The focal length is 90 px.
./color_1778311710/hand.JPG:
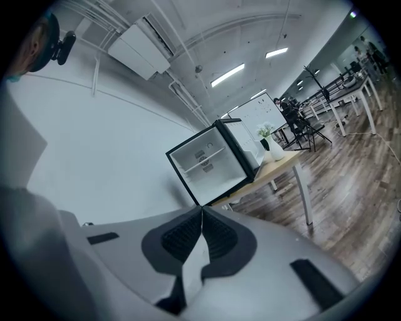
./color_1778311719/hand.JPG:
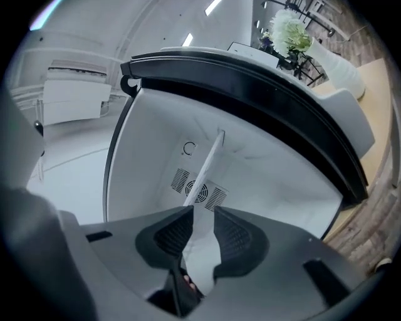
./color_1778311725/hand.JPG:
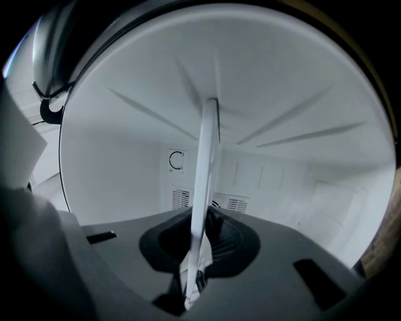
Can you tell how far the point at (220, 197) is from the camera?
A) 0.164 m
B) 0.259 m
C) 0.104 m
B
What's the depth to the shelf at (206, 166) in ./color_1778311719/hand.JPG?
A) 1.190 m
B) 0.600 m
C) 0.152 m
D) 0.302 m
C
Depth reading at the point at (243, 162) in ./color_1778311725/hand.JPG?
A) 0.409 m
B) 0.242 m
B
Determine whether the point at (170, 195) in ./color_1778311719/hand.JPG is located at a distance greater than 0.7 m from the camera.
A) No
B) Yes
A
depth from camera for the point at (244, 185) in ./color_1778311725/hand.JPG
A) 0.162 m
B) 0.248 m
B
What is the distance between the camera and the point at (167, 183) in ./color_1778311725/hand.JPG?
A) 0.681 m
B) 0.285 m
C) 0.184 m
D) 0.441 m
B
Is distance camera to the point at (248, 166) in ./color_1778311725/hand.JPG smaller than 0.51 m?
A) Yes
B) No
A
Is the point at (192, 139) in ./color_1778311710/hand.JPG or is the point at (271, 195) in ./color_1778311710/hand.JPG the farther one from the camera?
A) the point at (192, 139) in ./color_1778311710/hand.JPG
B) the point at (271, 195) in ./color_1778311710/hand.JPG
B
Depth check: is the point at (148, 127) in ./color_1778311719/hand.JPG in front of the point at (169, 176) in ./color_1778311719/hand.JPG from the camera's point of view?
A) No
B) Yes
B
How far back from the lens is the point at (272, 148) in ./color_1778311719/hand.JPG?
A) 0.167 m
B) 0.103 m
B
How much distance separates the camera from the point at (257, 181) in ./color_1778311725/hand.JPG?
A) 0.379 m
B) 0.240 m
B
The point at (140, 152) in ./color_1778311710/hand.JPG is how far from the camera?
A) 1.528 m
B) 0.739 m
B
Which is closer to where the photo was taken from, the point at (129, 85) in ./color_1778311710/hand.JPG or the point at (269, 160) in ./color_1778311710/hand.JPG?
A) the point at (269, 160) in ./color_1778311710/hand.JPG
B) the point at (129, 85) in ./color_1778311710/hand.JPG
A
